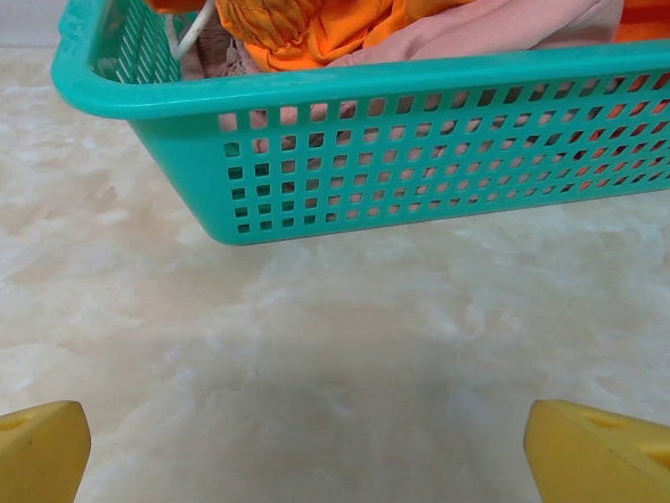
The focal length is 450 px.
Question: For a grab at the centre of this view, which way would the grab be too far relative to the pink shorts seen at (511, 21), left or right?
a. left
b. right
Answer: a. left

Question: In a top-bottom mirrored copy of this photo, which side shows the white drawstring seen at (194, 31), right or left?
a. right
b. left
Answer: b. left

